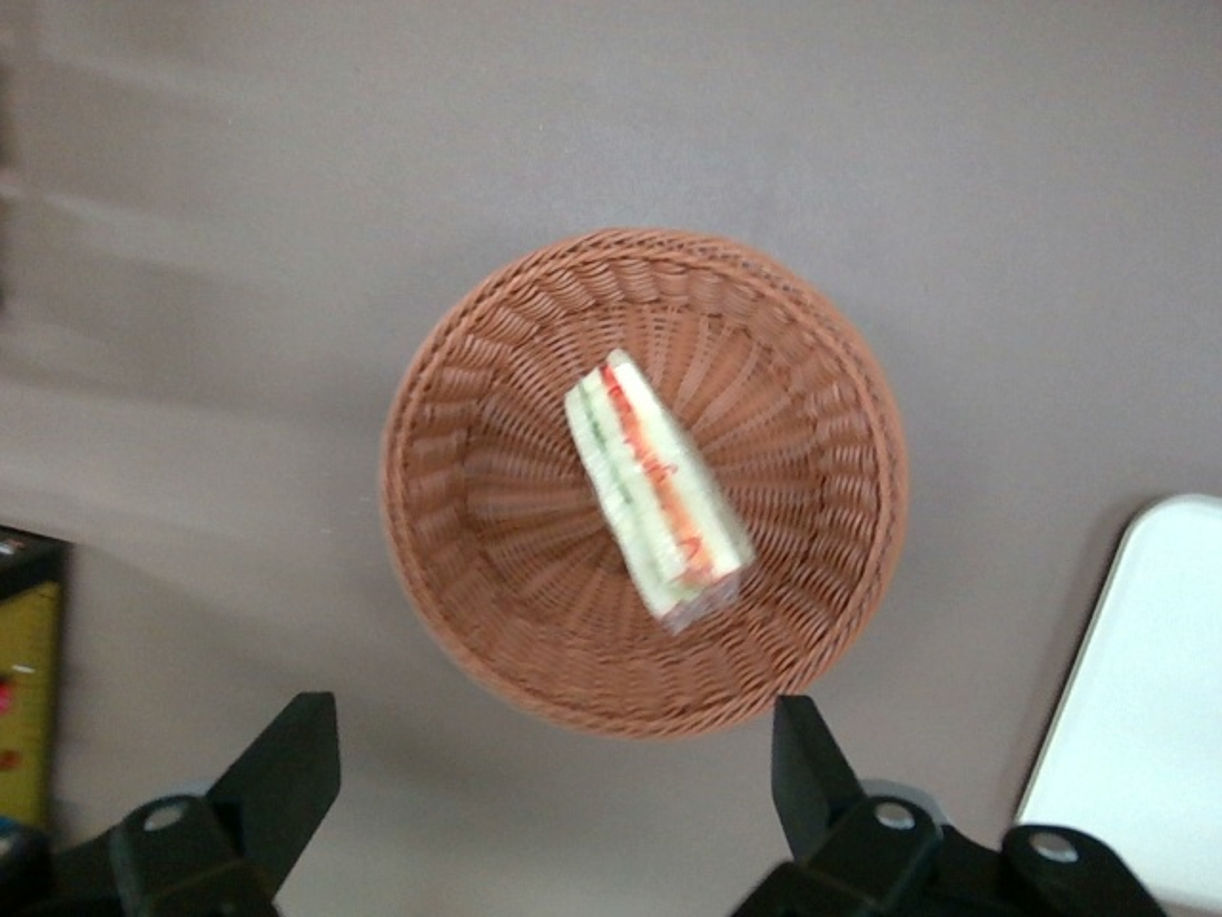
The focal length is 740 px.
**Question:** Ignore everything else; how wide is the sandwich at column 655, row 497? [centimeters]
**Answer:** Around 5.7 centimeters

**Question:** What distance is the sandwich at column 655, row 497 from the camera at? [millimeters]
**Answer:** Around 363 millimeters

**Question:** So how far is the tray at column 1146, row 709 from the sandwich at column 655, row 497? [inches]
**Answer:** Around 14.7 inches

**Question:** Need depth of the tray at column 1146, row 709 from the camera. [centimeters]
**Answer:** Around 47.7 centimeters

